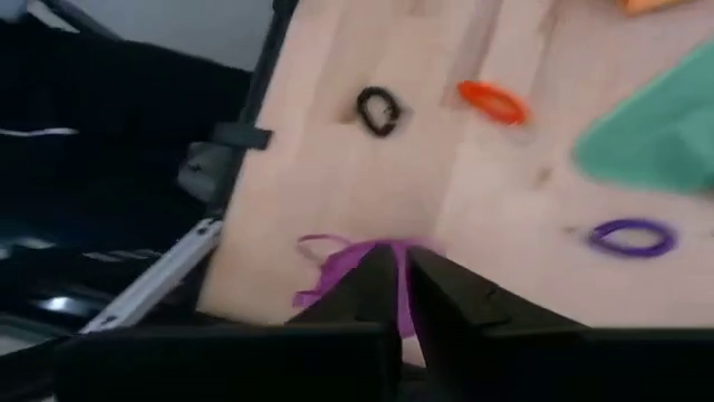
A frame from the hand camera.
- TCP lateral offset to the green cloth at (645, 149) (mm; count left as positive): -221
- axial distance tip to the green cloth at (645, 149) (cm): 20
